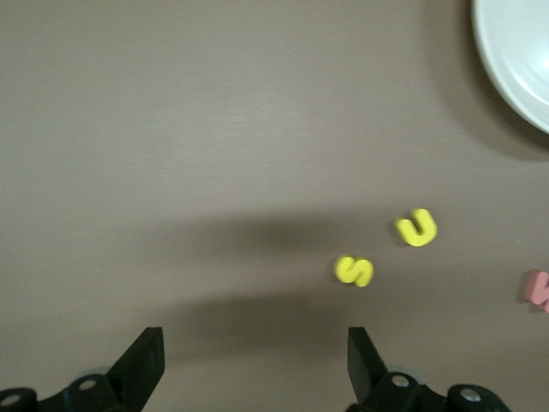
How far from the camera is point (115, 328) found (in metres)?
0.238

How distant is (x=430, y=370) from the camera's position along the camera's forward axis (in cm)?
25.6

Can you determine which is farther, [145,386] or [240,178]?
[240,178]

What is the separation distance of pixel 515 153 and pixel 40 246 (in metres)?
0.349

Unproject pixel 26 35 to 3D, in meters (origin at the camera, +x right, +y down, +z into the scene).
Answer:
(-0.166, -0.115, 0.218)

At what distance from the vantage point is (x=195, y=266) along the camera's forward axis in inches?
9.37

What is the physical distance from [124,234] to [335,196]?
0.152m

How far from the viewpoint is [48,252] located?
0.231m

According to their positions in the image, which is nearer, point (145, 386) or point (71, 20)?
point (145, 386)

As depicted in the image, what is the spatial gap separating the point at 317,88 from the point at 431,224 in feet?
0.416

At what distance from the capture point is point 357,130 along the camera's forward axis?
0.237m

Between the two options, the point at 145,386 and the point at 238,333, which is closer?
the point at 145,386

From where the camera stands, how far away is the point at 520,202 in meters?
0.249

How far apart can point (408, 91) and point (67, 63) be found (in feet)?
0.774

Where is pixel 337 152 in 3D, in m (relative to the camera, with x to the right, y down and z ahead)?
(0.043, -0.041, 0.237)

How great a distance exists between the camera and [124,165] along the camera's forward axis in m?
0.229

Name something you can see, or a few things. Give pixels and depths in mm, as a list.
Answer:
- cream plate (523, 51): 230 mm

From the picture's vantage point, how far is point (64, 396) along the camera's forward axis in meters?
0.100
